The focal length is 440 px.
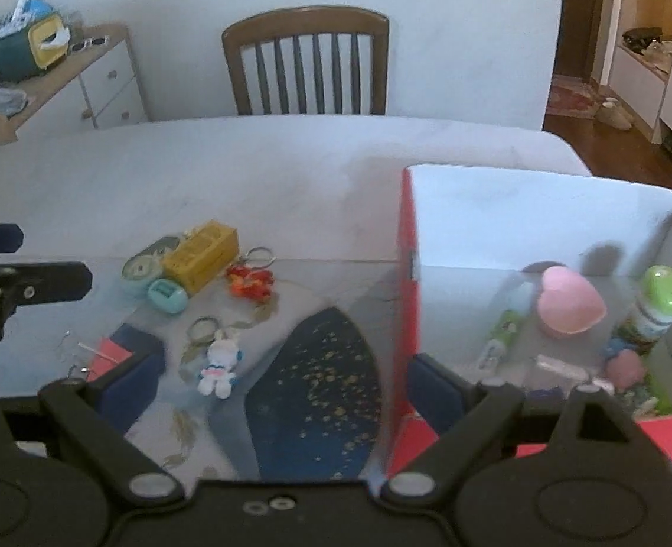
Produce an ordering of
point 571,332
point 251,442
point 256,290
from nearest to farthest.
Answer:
point 251,442, point 571,332, point 256,290

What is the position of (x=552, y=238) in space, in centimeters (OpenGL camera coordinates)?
(20.0, 3.0, -36.9)

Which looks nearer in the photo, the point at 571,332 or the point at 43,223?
the point at 571,332

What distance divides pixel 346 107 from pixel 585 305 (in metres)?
1.074

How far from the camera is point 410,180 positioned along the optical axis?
0.324 meters

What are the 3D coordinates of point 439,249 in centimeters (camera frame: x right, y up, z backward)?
(9.4, 2.1, -39.1)

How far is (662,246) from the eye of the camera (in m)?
0.353

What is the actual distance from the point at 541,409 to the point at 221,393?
0.890 feet

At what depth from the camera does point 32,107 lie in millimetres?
723

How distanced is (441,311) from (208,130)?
44.0 centimetres

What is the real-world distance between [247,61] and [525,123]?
0.895 meters

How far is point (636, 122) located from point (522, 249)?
104.36 inches

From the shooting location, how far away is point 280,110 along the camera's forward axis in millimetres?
1232

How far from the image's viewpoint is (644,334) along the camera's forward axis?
297mm

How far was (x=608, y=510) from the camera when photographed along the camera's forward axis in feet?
0.158

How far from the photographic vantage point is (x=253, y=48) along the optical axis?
1.085m

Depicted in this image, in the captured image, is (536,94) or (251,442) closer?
(251,442)

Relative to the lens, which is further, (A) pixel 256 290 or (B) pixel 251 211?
(B) pixel 251 211

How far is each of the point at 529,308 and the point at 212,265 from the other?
0.291 metres

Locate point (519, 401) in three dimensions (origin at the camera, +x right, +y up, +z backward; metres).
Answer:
(0.040, -0.027, -0.086)

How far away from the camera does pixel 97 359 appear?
0.315 meters

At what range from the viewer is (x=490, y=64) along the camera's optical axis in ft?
3.779

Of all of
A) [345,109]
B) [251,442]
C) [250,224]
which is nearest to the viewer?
[251,442]
